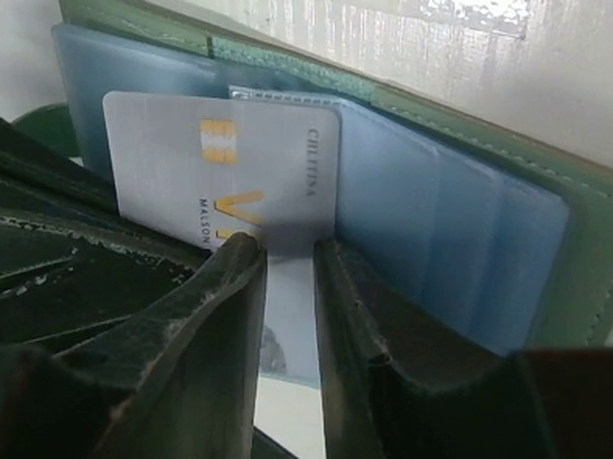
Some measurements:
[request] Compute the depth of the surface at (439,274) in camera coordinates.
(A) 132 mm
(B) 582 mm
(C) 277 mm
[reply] (A)
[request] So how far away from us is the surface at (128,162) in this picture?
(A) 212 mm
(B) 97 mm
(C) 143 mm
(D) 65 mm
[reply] (C)
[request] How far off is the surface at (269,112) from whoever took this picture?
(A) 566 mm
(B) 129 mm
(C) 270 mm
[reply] (B)
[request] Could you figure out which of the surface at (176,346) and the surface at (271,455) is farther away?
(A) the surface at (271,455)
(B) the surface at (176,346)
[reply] (A)
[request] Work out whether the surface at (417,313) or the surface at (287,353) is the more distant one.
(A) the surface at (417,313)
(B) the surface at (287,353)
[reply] (B)
